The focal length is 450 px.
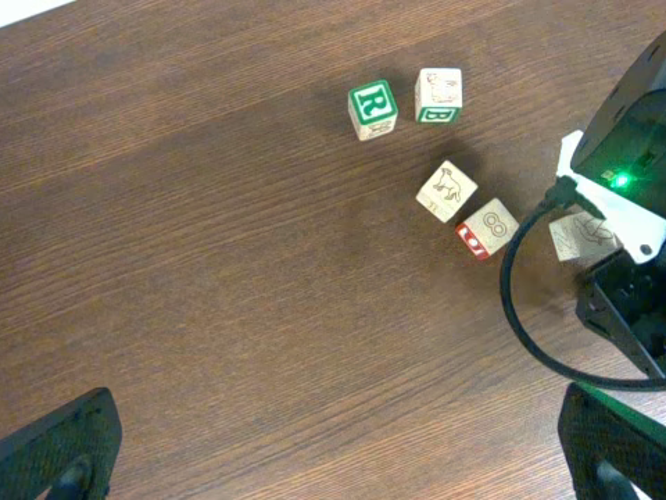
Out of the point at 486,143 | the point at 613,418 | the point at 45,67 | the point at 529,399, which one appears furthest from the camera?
the point at 45,67

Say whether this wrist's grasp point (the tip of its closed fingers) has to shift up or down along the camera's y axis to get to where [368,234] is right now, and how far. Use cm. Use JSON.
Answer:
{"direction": "up", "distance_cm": 4.6}

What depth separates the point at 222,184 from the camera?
361 mm

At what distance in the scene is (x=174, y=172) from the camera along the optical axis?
364 mm

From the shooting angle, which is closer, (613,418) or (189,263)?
(613,418)

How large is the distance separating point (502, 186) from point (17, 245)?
38.8 centimetres

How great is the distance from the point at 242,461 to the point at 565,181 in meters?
0.29

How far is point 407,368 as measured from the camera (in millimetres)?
336

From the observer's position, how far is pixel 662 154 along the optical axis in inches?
5.90

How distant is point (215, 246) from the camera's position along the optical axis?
35.4cm

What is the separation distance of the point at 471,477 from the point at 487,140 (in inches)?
10.08

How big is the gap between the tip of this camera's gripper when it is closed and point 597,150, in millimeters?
137

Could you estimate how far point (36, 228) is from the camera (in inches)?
14.26

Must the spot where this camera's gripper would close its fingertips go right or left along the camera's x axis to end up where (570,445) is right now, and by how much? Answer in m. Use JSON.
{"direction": "right", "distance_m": 0.047}

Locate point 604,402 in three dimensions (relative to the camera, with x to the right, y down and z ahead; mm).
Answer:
(50, 28, 82)

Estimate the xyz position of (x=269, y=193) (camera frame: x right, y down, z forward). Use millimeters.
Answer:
(-50, -44, 359)

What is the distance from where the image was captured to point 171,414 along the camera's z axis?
0.34 meters

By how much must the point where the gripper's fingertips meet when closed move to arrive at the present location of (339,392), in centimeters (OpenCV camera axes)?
(0.4, 7.2, 24.0)

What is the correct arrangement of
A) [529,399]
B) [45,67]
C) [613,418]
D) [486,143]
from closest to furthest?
[613,418], [529,399], [486,143], [45,67]

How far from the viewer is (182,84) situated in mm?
375

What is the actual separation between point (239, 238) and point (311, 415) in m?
0.14

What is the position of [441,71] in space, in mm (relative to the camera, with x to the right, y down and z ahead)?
(81, -133, 334)

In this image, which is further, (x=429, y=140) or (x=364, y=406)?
(x=429, y=140)

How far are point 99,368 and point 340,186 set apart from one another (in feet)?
0.76

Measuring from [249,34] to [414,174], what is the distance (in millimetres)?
183

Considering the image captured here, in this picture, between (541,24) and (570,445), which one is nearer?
(570,445)

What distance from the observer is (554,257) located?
0.34m
